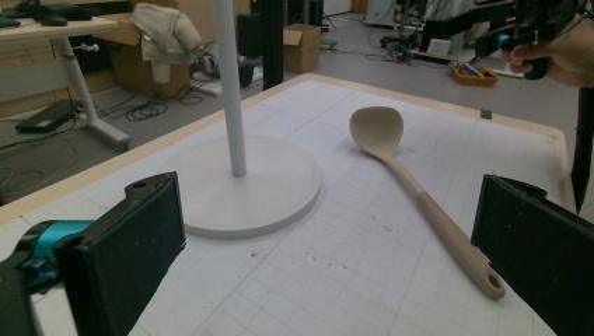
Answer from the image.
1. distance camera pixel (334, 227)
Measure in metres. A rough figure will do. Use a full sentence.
The image puts pixel (334, 227) at a depth of 0.3 meters.
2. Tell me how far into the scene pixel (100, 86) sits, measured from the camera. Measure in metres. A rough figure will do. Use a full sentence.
In camera coordinates, pixel (100, 86) has a depth of 2.3 meters.
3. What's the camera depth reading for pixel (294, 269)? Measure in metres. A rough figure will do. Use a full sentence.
Pixel (294, 269) sits 0.3 meters from the camera.
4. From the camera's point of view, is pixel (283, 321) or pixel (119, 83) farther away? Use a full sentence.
Of pixel (119, 83) and pixel (283, 321), the one sitting further away is pixel (119, 83).
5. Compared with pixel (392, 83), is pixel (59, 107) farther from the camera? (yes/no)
no
